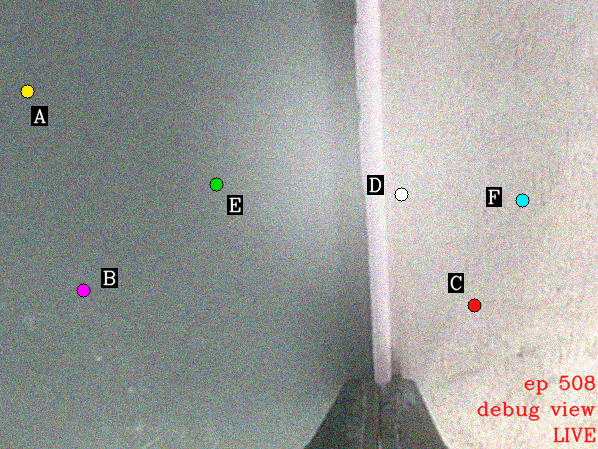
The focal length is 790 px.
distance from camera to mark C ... 14.3 centimetres
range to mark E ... 12.7 centimetres
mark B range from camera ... 13.4 centimetres
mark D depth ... 13.3 centimetres
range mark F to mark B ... 7.6 centimetres
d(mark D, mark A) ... 5.9 centimetres
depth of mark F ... 13.4 centimetres
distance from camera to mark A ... 11.8 centimetres
